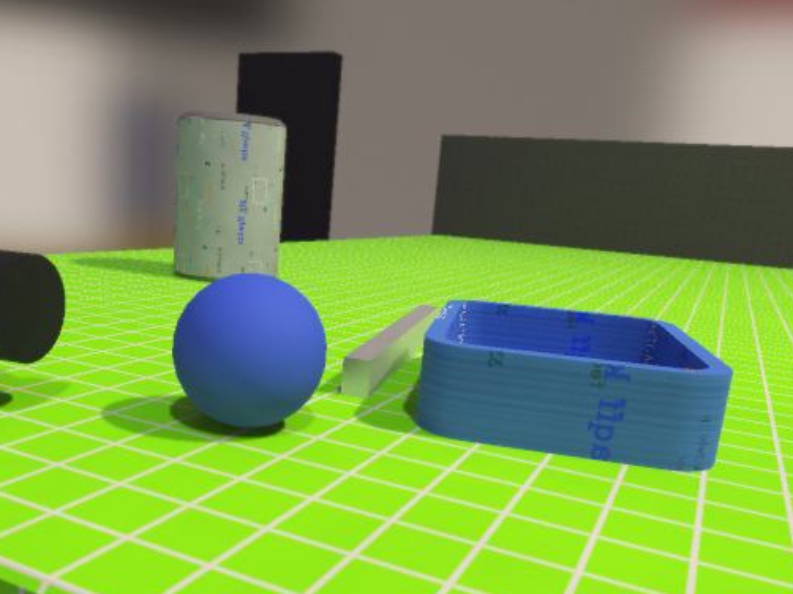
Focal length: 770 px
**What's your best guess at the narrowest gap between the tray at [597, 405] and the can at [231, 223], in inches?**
9.2

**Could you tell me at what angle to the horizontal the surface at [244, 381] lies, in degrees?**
79

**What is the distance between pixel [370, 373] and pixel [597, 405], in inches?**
3.0

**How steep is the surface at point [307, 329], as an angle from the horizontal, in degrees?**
64

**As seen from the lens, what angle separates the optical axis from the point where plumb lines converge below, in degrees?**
83

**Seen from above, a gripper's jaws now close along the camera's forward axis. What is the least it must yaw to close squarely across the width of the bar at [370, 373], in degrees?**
78

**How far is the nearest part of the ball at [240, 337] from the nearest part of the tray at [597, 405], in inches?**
1.2

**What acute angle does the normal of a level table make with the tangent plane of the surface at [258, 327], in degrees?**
27

